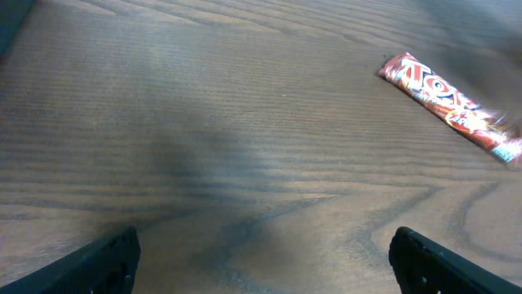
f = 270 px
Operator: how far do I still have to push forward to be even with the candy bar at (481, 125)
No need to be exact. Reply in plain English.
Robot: 19 cm more.
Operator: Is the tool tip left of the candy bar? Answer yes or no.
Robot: yes
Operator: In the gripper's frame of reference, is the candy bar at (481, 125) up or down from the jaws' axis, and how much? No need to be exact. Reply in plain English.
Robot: Go 3 cm down.
